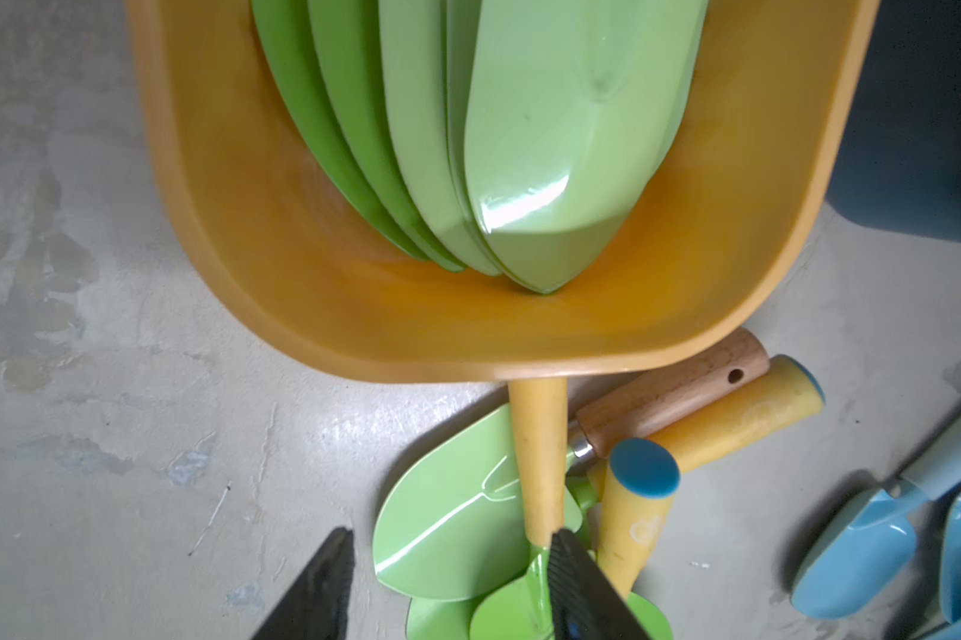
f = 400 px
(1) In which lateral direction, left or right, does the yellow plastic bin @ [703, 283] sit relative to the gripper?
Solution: Right, no doubt.
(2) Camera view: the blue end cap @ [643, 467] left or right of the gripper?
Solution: Looks like right.
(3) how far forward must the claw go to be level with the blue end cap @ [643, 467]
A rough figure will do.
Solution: 5 centimetres forward.
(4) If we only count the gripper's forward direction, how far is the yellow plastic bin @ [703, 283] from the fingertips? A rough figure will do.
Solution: I'd say 5 centimetres.
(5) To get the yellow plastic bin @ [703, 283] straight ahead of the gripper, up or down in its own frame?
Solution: It's up.
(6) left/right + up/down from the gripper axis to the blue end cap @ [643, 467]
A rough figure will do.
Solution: The gripper should go 7 centimetres right and 3 centimetres down.
